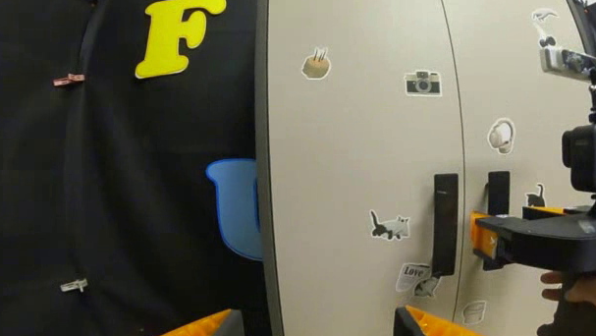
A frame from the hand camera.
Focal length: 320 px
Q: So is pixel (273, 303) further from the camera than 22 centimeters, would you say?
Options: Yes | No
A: Yes
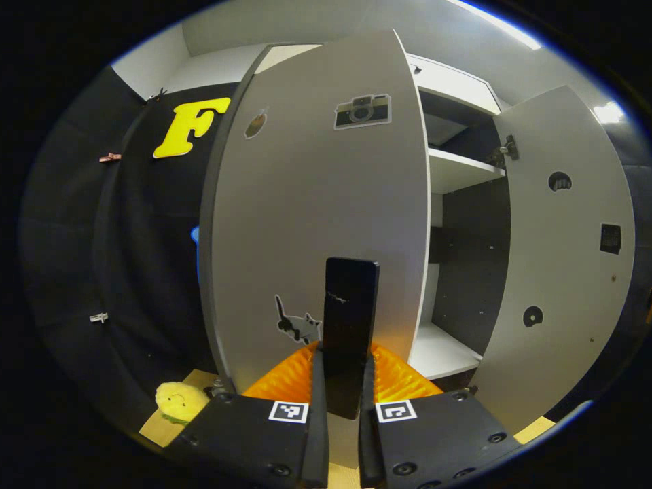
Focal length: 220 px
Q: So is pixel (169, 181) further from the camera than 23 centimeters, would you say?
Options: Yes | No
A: Yes
